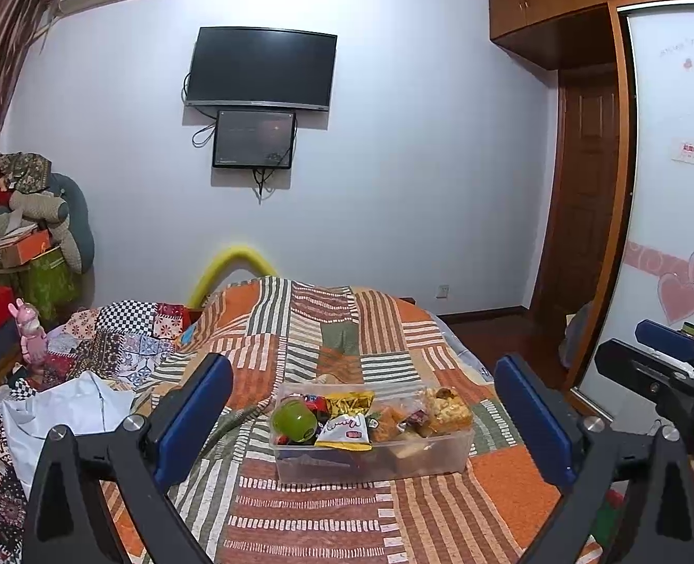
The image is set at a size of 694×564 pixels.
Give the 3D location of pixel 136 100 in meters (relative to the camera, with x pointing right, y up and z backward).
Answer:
(-1.120, 0.913, -1.185)

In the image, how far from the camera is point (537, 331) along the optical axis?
83.09 inches

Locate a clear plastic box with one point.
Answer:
(415, 458)

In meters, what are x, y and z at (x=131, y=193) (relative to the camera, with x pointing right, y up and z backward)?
(-1.145, 0.440, -1.347)

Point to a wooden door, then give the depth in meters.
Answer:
(586, 188), 1.660 meters

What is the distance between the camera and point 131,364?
2.724 ft

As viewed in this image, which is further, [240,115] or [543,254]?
[543,254]

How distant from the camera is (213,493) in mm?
318

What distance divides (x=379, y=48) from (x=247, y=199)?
1.115 metres

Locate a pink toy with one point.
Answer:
(28, 330)

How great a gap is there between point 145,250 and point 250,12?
4.589ft

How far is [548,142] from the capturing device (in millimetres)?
1916

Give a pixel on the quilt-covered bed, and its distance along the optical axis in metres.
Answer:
(323, 524), 0.289 metres

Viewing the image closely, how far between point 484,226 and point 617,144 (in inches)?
45.09

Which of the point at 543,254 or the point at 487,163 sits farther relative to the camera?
the point at 543,254

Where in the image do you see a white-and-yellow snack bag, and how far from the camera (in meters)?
(347, 430), 0.346 meters

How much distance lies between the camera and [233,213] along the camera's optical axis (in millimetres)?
1550

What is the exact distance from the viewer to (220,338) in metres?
0.719

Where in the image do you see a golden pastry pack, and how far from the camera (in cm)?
(447, 407), 37.4 cm

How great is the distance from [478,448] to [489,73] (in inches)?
85.36

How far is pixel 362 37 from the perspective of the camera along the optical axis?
1.375 meters

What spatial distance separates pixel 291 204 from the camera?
1619 millimetres

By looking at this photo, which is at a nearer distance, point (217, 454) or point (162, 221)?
point (217, 454)
